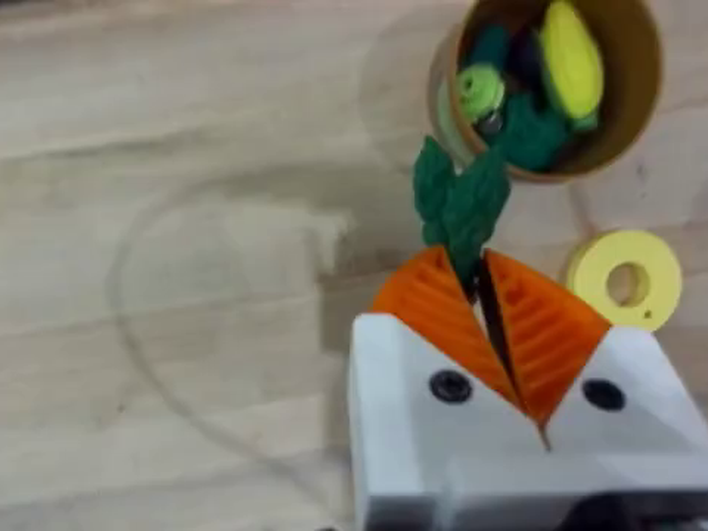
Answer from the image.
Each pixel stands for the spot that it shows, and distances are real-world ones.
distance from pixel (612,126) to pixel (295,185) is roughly 24 centimeters
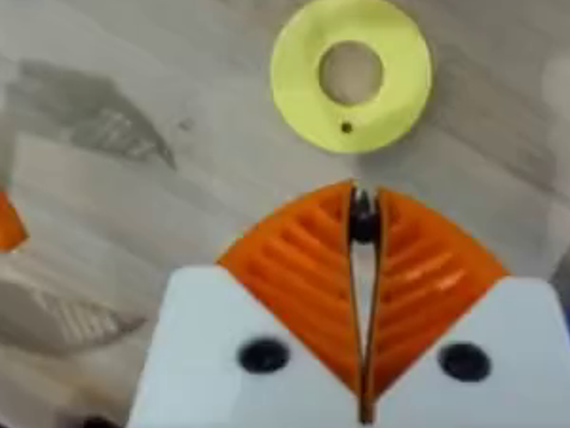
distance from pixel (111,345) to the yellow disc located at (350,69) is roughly 23 centimeters
